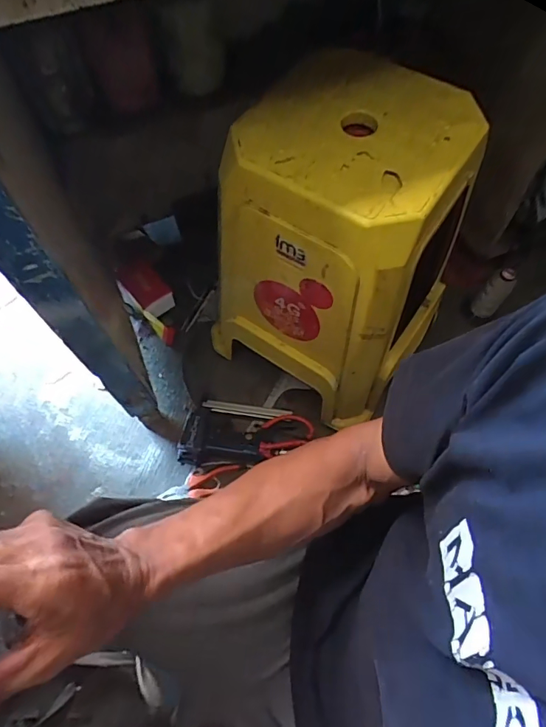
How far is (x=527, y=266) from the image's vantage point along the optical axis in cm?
104.1

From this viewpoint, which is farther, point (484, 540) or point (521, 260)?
point (521, 260)

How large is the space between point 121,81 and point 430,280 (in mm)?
587

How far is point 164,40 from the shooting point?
2.013ft

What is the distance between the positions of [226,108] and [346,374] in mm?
499

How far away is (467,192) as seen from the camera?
638 millimetres

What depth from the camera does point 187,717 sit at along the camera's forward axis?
20.35 inches

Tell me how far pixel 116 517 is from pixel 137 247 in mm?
664

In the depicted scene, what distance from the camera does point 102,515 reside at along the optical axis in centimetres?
53.1

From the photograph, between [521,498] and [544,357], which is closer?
[521,498]

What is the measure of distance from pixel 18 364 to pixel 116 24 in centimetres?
76.4

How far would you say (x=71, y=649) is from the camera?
26.5cm

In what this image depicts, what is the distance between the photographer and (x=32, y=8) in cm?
32.1

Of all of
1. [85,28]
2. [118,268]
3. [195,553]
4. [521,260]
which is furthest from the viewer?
[521,260]

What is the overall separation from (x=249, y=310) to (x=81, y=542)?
50.1cm

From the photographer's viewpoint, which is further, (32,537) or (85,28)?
(85,28)

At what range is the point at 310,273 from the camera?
0.585 m

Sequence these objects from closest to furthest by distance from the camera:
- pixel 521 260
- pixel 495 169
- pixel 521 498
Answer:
pixel 521 498
pixel 495 169
pixel 521 260

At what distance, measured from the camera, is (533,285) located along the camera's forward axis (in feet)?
3.532

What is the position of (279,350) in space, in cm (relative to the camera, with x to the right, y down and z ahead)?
(1.1, -2.2, 77.0)

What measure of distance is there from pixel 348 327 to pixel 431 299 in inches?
10.04

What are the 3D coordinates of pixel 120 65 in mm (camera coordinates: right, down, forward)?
(-224, -437, 662)

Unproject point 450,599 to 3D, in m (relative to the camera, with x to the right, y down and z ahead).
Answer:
(0.105, 0.140, 0.268)
